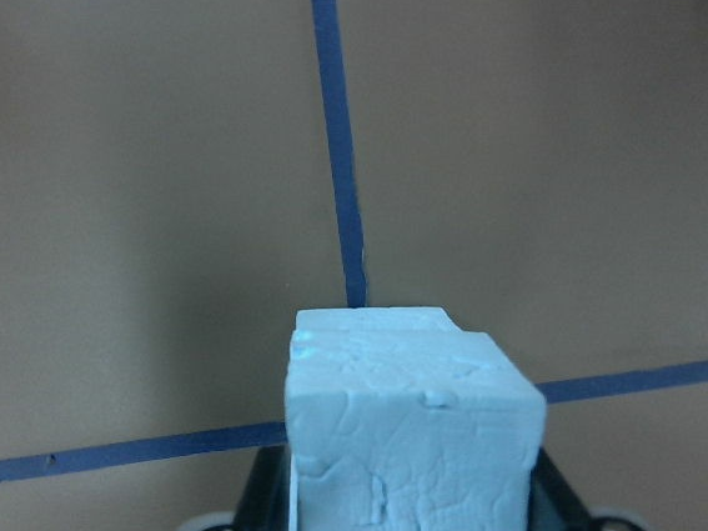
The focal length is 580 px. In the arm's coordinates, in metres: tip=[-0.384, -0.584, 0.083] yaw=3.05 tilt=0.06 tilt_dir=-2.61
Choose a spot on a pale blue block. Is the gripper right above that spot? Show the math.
Pale blue block: pixel (412, 465)
Going straight down, the gripper lands at: (397, 473)
Gap right in the picture ≈ 0.002 m
Gap up in the picture ≈ 0.009 m
Picture right, in the arm's axes = (cos(yaw), sin(yaw)) = (cos(3.05), sin(3.05)) = (-0.996, 0.091)
Picture up, in the arm's axes = (-sin(yaw), cos(yaw)) = (-0.091, -0.996)
Move = gap right · picture right + gap up · picture up = 0.002 · (-0.996, 0.091) + 0.009 · (-0.091, -0.996) = (-0.003, -0.009) m
New position = tip + move = (-0.384, -0.584) + (-0.003, -0.009) = (-0.387, -0.593) m
Distance to move = √((-0.003)² + (-0.009)²) = 0.009 m
Lined up (within 0.02 m)? 0.009 < 0.02, so yes
